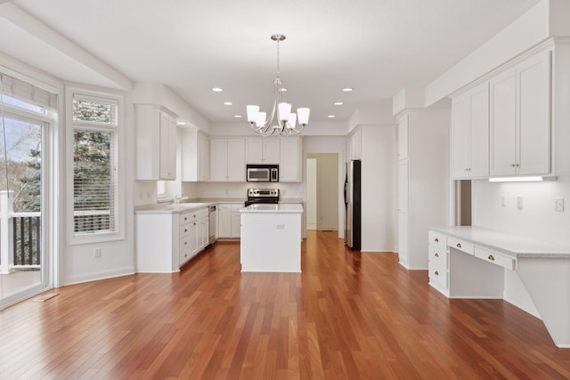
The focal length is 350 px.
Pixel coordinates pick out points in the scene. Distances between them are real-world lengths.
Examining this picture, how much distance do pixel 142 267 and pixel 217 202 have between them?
3001mm

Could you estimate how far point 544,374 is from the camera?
2.30 m

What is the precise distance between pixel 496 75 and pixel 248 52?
2573mm

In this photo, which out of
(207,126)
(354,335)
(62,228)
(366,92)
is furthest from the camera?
(207,126)

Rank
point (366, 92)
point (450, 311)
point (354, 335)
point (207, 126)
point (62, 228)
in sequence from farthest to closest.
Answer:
1. point (207, 126)
2. point (366, 92)
3. point (62, 228)
4. point (450, 311)
5. point (354, 335)

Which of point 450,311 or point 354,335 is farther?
point 450,311

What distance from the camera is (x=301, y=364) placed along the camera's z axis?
2.42m

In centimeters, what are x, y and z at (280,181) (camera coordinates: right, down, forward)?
(-10, -19, 829)

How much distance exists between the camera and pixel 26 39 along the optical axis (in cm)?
311

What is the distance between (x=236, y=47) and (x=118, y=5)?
121 centimetres

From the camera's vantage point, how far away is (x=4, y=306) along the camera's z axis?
11.6 ft

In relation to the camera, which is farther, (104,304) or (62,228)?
(62,228)

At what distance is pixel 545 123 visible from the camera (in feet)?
9.19

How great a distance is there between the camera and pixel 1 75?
344cm

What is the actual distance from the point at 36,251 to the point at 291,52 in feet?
12.5

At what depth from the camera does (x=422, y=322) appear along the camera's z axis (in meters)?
3.19

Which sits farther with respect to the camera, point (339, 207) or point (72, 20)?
point (339, 207)

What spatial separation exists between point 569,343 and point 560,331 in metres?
0.11

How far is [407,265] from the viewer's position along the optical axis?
5.32 metres

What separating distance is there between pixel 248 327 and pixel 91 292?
2.19m

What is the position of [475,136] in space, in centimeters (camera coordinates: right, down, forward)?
(210, -59, 387)

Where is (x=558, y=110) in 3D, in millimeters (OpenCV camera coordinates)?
(2141, -620, 2732)

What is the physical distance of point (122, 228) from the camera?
4879mm
